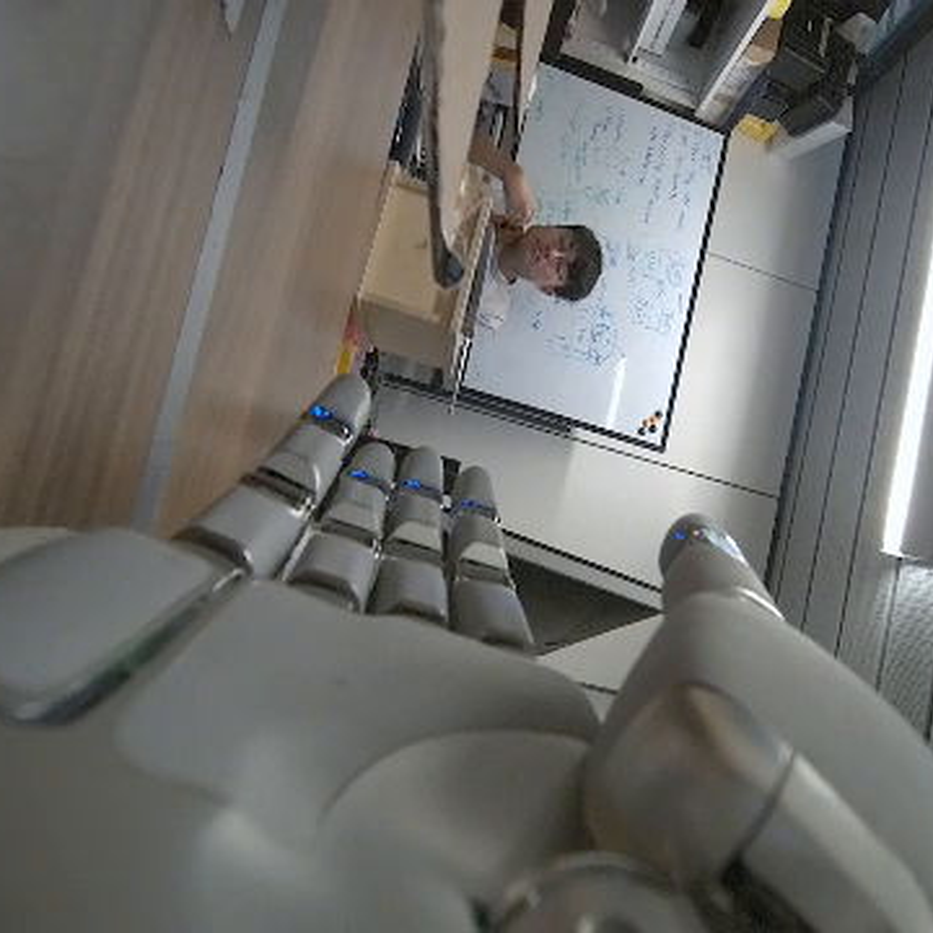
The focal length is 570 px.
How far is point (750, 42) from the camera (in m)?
1.976
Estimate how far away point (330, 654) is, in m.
0.066
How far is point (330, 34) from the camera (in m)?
0.313
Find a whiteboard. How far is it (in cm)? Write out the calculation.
Position in the image: (623, 159)
Endpoints: (563, 419), (637, 101)
Apparent span = √((637 - 563)² + (419 - 101)²) = 326 px
Physical span ≈ 114.4 cm
Depth = focal length × physical span / apparent span = 570 × 114.4 / 326 = 200.0 cm
